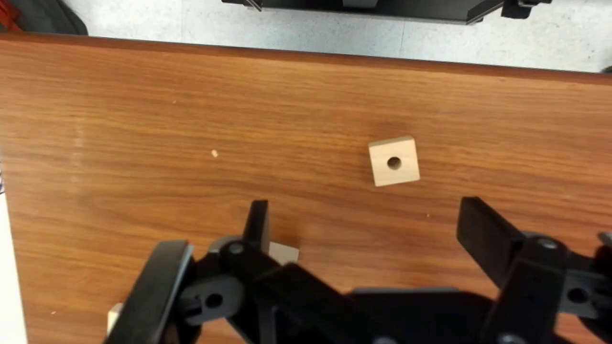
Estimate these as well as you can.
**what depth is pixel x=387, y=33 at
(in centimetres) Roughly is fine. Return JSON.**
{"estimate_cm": 91}

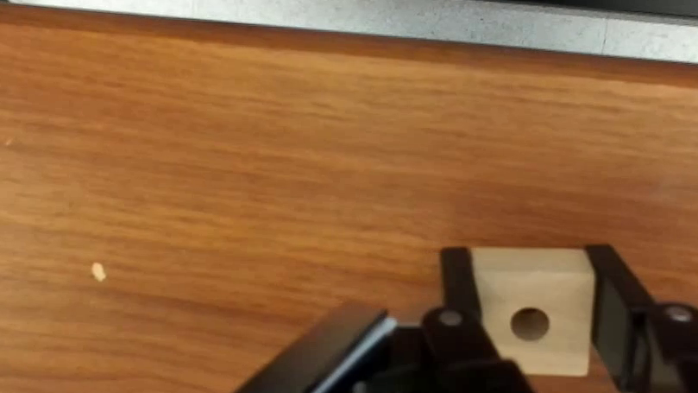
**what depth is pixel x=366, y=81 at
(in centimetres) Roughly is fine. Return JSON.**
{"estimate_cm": 18}

